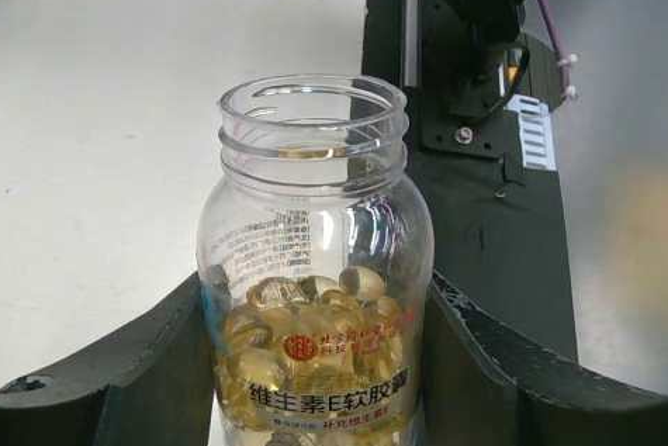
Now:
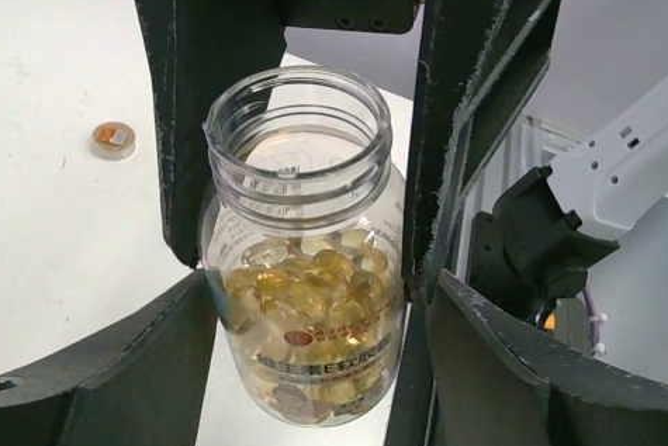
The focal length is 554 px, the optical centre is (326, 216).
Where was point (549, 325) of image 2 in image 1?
[512, 75]
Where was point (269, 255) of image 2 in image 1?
moved
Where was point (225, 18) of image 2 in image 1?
out of view
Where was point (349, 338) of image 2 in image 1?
moved
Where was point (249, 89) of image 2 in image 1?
moved
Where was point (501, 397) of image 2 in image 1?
on the gripper
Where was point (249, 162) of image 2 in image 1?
moved
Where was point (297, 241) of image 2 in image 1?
moved
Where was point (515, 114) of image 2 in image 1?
moved
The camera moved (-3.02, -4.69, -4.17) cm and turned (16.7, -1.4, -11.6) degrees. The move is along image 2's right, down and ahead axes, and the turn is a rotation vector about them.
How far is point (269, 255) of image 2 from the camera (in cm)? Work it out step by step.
In image 1: it moved, so can't triangulate
Depth ≈ 11.7 cm
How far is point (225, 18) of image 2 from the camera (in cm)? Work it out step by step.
In image 1: out of view, so can't triangulate
Depth ≈ 12.9 cm
